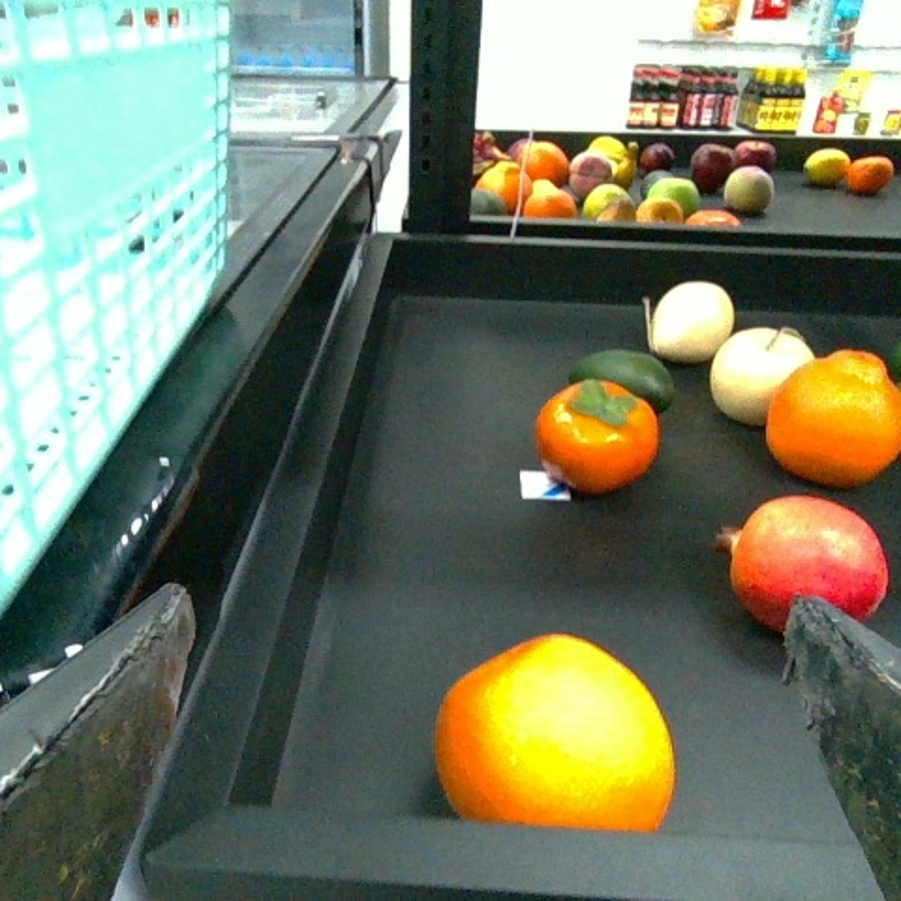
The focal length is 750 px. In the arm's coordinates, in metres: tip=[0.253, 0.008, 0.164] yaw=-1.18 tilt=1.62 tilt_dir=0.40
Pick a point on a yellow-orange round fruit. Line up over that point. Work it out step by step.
Yellow-orange round fruit: pixel (554, 734)
Going straight down, the gripper lands: below the image
Offset right in the image ≈ 0.046 m
Offset up in the image ≈ 0.125 m
Image right, in the arm's axes = (cos(yaw), sin(yaw)) = (cos(-1.18), sin(-1.18)) = (0.381, -0.925)
Image up, in the arm's axes = (-sin(yaw), cos(yaw)) = (0.925, 0.381)
Move = offset right × image right + offset up × image up = 0.046 × (0.381, -0.925) + 0.125 × (0.925, 0.381) = (0.133, 0.005) m
Target = tip + move = (0.253, 0.008) + (0.133, 0.005) = (0.386, 0.013) m
Distance to move = √(0.133² + 0.005²) = 0.133 m
Lined up to begin with (within 0.02 m)? 0.133 ≥ 0.02, so no
